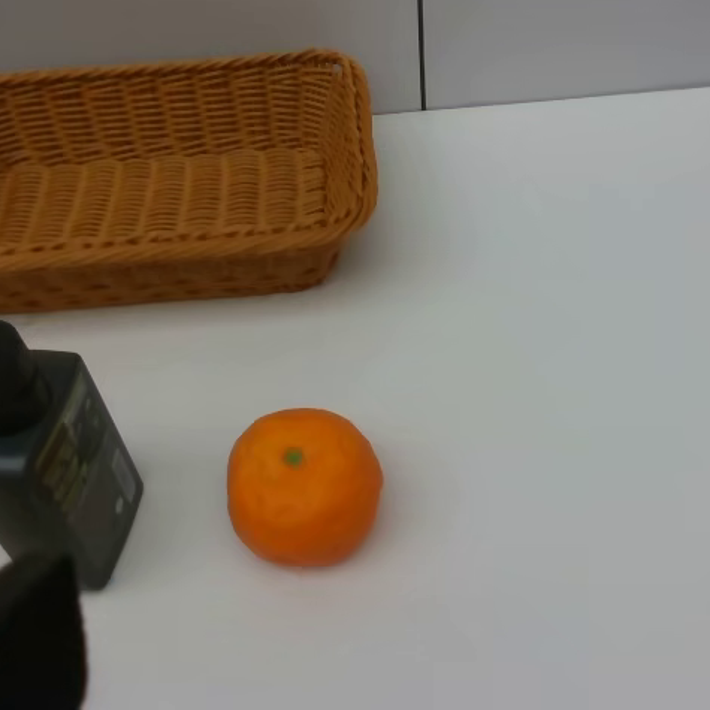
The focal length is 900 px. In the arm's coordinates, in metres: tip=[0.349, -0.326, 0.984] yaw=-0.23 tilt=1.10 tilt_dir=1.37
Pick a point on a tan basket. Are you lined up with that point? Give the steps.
Tan basket: pixel (145, 268)
Going straight down, the gripper lands: below the picture
Error right in the picture ≈ -0.163 m
Error up in the picture ≈ 0.323 m
Picture right, in the arm's axes = (cos(yaw), sin(yaw)) = (cos(-0.23), sin(-0.23)) = (0.974, -0.228)
Picture up, in the arm's axes = (-sin(yaw), cos(yaw)) = (0.228, 0.974)
Move = error right × picture right + error up × picture up = -0.163 × (0.974, -0.228) + 0.323 × (0.228, 0.974) = (-0.085, 0.352) m
Goal = tip + move = (0.349, -0.326) + (-0.085, 0.352) = (0.264, 0.026) m
Length of the move = √((-0.085)² + 0.352²) = 0.362 m
Lined up (within 0.02 m)? 0.362 ≥ 0.02, so no
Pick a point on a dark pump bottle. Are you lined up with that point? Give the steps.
Dark pump bottle: pixel (44, 461)
Going straight down, the gripper lands: below the picture
Error right in the picture ≈ -0.156 m
Error up in the picture ≈ 0.150 m
Picture right, in the arm's axes = (cos(yaw), sin(yaw)) = (cos(-0.23), sin(-0.23)) = (0.974, -0.228)
Picture up, in the arm's axes = (-sin(yaw), cos(yaw)) = (0.228, 0.974)
Move = error right × picture right + error up × picture up = -0.156 × (0.974, -0.228) + 0.150 × (0.228, 0.974) = (-0.118, 0.182) m
Goal = tip + move = (0.349, -0.326) + (-0.118, 0.182) = (0.231, -0.144) m
Length of the move = √((-0.118)² + 0.182²) = 0.217 m
Lined up (within 0.02 m)? 0.217 ≥ 0.02, so no
